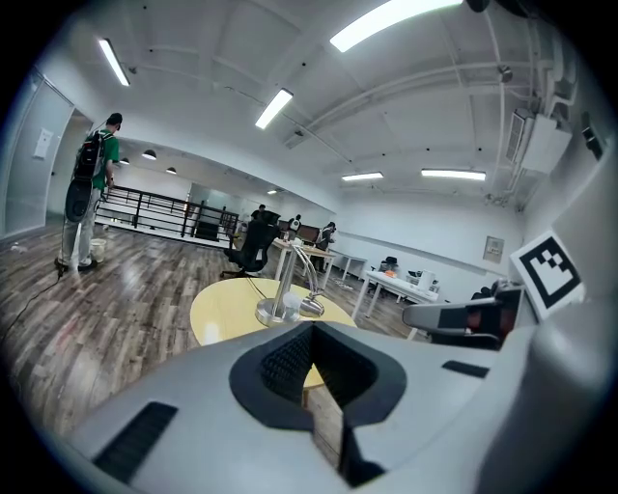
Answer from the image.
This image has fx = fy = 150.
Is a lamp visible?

yes

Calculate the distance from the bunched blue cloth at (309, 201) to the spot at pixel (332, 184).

bunched blue cloth not found

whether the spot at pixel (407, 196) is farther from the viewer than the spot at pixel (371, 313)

yes

